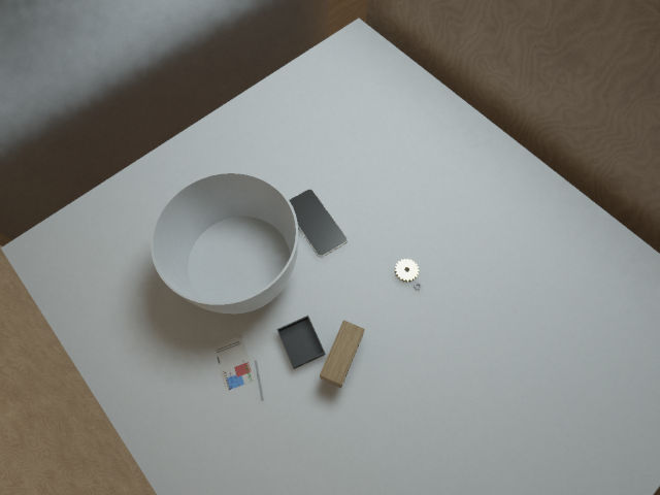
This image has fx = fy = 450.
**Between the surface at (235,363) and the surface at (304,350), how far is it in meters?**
0.127 meters.

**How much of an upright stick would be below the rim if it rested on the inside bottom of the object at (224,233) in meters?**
0.129 meters.

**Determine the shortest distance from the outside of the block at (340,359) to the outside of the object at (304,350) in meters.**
0.009 meters.

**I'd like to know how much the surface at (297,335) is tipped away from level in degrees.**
0 degrees.

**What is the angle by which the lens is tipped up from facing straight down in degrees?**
24 degrees.

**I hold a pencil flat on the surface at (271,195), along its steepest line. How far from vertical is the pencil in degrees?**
5 degrees.

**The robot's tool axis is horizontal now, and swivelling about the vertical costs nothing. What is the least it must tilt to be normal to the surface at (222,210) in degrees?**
14 degrees.

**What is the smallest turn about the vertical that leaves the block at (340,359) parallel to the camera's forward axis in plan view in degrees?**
24 degrees.

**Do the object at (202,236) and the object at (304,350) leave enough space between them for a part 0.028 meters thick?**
Yes.

